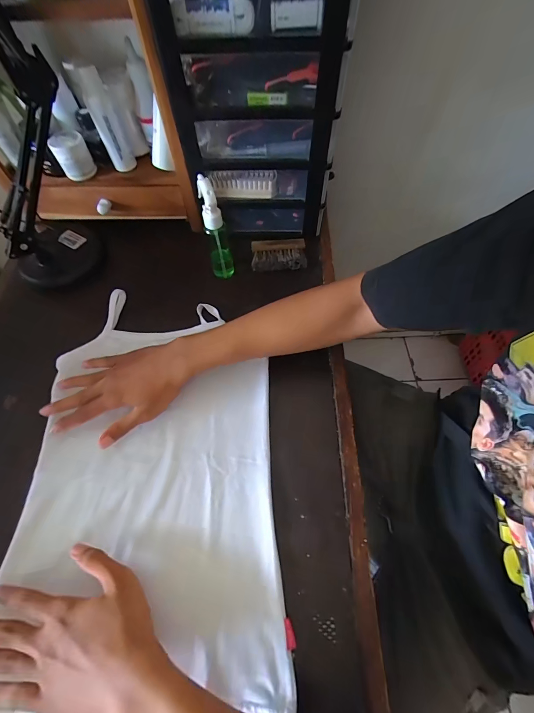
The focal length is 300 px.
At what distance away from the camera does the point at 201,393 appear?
1.427 feet

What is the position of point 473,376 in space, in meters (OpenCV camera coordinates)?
(0.696, 0.069, 1.026)

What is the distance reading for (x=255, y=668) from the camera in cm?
30.6

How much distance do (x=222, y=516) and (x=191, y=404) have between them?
5.85 inches

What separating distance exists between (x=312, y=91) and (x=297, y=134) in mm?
52

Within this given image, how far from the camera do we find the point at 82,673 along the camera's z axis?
26.3 centimetres

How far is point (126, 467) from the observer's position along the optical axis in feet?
1.301

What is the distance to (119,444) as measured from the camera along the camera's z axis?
0.403m

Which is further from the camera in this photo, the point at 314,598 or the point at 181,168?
the point at 181,168

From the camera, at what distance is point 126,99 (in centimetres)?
45.4

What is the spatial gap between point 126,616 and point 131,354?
11.34 inches

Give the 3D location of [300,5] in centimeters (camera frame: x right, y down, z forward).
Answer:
(3.5, -36.7, 31.9)

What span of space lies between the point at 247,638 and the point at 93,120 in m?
0.690

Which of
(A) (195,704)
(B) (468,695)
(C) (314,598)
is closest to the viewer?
(A) (195,704)

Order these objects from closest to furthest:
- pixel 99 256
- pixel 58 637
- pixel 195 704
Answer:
pixel 195 704, pixel 58 637, pixel 99 256

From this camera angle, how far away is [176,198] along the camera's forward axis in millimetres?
528

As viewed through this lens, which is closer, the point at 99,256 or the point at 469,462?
the point at 469,462

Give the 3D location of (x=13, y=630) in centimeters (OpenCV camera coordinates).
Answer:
(-24.4, 26.3, 29.4)

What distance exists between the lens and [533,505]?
0.969 feet

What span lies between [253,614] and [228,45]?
622 mm

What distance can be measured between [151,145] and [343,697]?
74.7cm

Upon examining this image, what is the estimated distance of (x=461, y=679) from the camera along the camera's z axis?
0.375 metres
